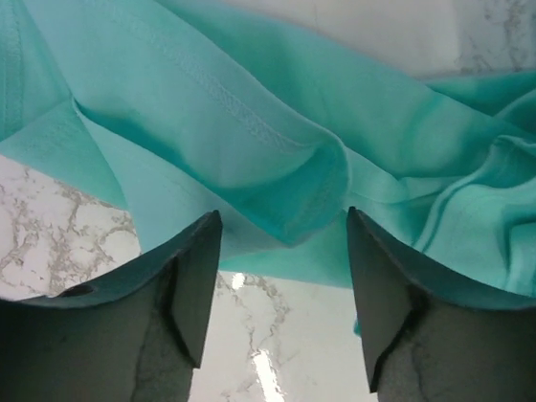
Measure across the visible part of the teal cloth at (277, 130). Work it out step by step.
Actual size: about 12.5 cm
Edges: (244, 271), (302, 29)
Size in pixels = sqrt((302 - 244)^2 + (271 - 29)^2) = 249 px
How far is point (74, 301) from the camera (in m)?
0.064
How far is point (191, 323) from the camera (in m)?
0.104
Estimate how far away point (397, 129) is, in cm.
18.4
